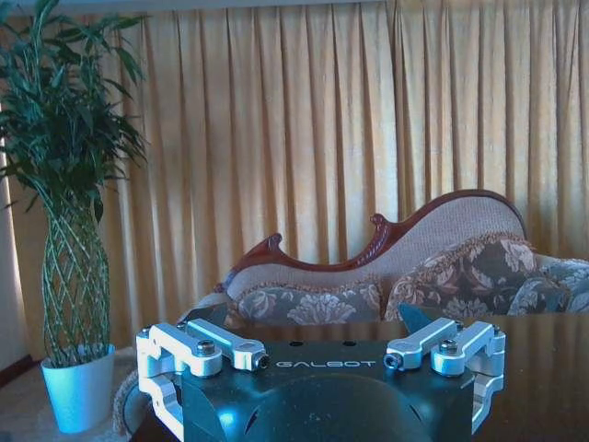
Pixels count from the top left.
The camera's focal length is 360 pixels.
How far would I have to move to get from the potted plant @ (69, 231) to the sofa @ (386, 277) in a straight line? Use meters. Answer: 1.607 m
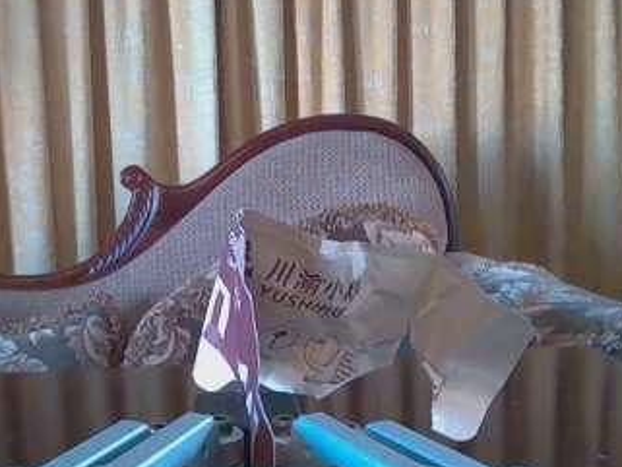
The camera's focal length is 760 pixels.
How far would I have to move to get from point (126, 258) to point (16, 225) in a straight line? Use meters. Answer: 0.671 m
